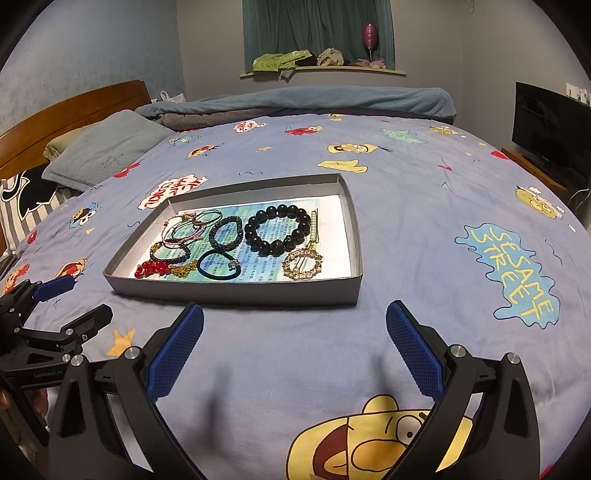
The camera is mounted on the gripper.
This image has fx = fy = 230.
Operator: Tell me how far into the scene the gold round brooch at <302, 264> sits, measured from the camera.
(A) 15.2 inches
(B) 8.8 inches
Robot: B
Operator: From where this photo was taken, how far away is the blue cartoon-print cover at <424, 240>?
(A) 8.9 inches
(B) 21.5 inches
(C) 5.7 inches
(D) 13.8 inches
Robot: A
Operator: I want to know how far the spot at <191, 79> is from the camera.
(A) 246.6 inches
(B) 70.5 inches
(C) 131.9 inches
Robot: B
